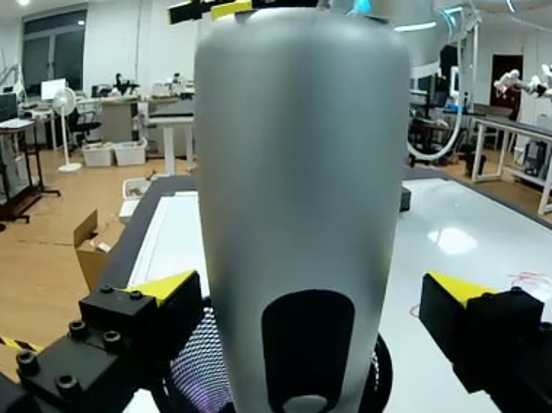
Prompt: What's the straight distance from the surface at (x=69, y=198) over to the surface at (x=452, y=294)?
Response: 3.0 m.

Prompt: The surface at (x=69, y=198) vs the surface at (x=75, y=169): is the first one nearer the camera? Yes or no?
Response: Yes.

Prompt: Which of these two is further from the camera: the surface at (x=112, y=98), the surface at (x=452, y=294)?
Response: The surface at (x=112, y=98).

